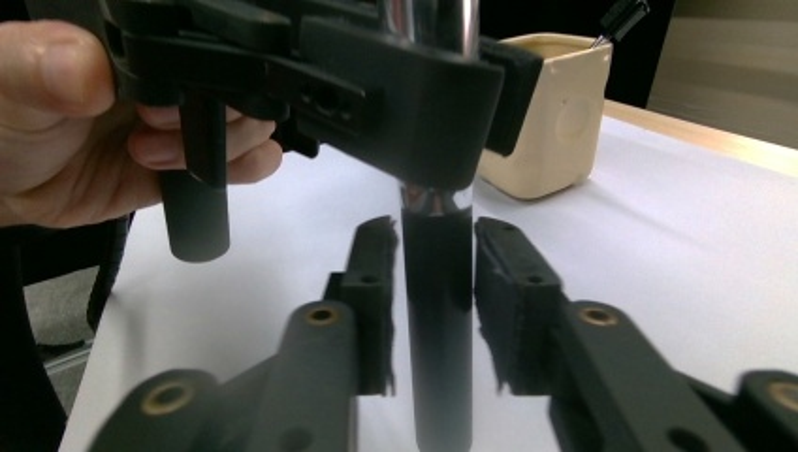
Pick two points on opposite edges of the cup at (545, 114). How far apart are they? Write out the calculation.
Real span ~ 13.3 cm
Edge pixels: (529, 198), (561, 34)
Apparent span = sqrt((561 - 529)**2 + (198 - 34)**2) = 167 px
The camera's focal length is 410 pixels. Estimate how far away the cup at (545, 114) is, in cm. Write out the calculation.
Depth = focal length * real span / apparent span = 410 * 13.3 / 167 = 32.7 cm
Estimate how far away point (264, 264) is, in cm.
29.8
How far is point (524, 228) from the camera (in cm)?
29.6
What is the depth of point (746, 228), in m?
0.265
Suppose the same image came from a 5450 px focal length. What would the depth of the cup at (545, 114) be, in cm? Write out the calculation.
Depth = focal length * real span / apparent span = 5450 * 13.3 / 167 = 434.0 cm
